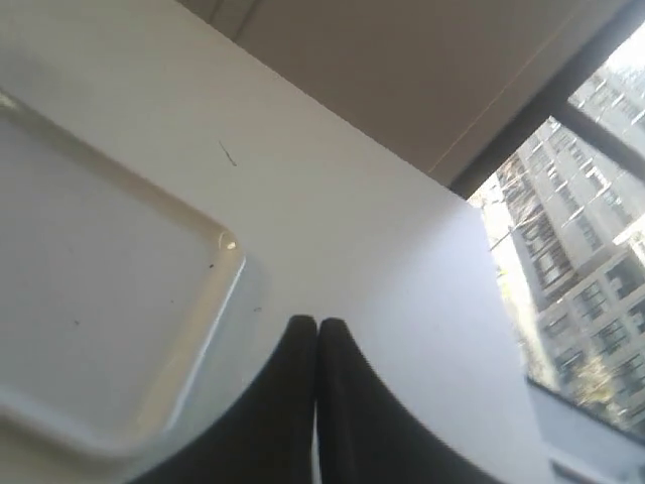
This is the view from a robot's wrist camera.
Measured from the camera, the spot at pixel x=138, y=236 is 0.34m away.
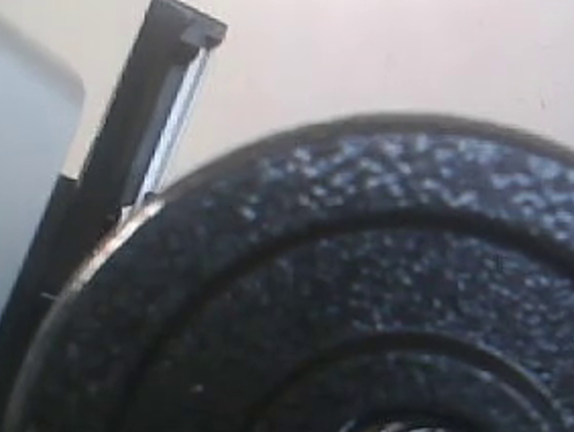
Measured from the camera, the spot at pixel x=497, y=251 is 0.10m away.
